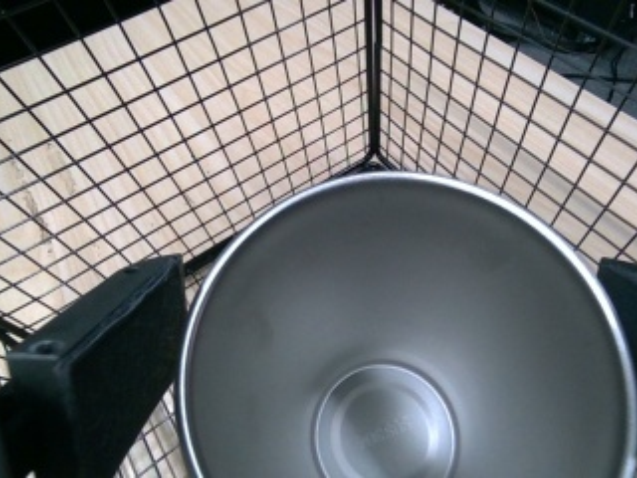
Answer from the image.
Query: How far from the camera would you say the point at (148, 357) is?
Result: About 7.5 cm
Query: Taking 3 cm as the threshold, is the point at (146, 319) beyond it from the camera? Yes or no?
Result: Yes
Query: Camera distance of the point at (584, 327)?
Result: About 7.8 cm
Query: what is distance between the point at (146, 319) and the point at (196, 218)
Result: About 19.3 cm
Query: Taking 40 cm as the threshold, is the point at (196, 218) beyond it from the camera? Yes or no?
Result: No
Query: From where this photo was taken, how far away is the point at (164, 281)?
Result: About 7.9 cm
